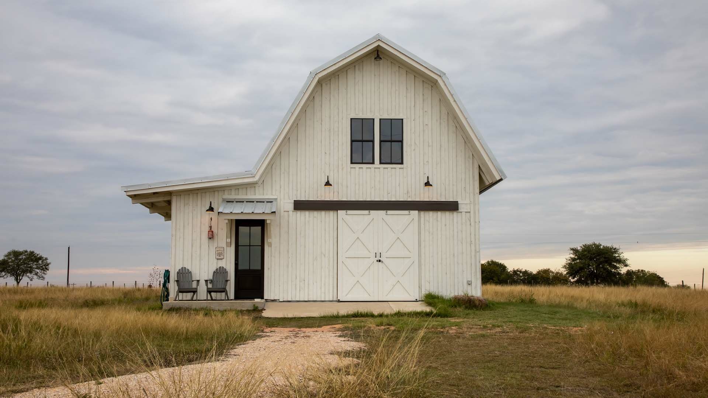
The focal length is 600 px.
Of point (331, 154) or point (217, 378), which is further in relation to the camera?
point (331, 154)

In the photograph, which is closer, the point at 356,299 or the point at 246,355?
the point at 246,355

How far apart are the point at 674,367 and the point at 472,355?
2533 mm

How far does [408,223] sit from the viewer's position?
16.5 meters

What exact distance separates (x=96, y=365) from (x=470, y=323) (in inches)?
293

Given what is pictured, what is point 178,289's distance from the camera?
15508mm

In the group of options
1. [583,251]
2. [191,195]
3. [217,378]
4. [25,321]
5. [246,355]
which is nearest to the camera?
[217,378]

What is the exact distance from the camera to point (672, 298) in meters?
17.2

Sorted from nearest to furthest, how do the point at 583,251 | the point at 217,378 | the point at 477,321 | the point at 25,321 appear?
the point at 217,378 < the point at 25,321 < the point at 477,321 < the point at 583,251

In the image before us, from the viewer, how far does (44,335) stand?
9133 millimetres

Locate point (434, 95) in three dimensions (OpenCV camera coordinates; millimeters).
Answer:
(2295, -2947, 17094)

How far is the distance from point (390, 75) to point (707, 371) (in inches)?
473

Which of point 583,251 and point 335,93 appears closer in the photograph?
point 335,93

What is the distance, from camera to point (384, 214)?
1650 centimetres

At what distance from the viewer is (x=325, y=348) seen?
28.8 ft

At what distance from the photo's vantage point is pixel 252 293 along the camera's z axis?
16.2 m

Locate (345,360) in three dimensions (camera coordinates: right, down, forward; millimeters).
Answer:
(-101, 1969, 7289)

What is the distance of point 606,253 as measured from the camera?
3359 cm

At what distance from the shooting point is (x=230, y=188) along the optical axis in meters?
16.3

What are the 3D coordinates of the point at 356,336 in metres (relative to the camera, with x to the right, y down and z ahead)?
(0.03, 2.33, 10.15)

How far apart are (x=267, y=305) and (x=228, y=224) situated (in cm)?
245

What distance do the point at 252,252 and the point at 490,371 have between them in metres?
10.0

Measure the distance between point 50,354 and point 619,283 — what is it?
2959 centimetres
